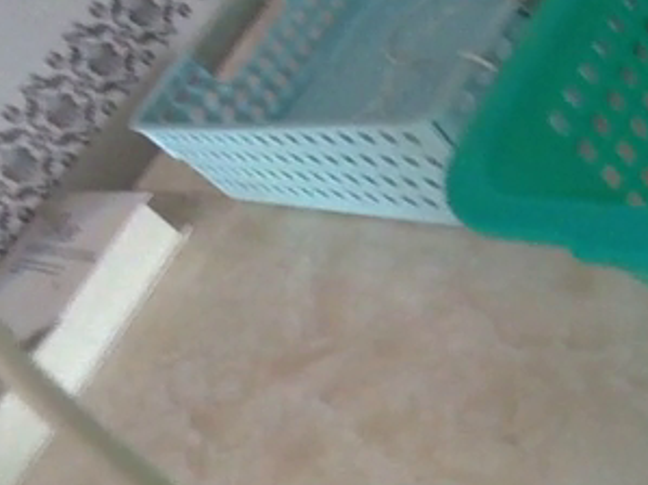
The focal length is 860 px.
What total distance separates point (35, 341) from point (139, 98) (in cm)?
31.1

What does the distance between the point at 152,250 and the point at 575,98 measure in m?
0.377

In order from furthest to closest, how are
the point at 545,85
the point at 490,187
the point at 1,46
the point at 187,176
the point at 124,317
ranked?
the point at 1,46 > the point at 187,176 > the point at 124,317 > the point at 545,85 > the point at 490,187

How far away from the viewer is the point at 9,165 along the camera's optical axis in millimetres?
739

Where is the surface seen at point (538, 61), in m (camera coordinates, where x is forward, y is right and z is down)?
(0.264, 0.066, -0.056)

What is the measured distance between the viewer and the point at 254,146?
45.6cm

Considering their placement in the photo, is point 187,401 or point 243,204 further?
point 243,204

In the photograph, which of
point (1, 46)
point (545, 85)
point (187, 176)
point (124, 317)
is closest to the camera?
point (545, 85)

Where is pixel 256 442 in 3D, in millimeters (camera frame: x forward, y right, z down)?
(410, -32, 97)

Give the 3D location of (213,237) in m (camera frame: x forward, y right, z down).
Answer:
(0.579, -0.072, -0.003)

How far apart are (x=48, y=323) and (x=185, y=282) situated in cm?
9.1

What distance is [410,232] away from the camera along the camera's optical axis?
0.435 meters

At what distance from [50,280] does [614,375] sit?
1.396 feet

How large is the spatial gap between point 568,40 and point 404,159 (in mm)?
114

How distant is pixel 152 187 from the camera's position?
0.704 metres

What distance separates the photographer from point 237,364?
464 millimetres

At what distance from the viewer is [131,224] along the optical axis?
0.579 meters

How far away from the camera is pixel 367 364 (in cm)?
39.2

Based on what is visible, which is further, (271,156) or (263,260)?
(263,260)

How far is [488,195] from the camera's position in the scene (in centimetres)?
23.6

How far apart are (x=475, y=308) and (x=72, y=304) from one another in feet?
0.967

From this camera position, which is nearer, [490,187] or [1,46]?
[490,187]

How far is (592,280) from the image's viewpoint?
333 mm
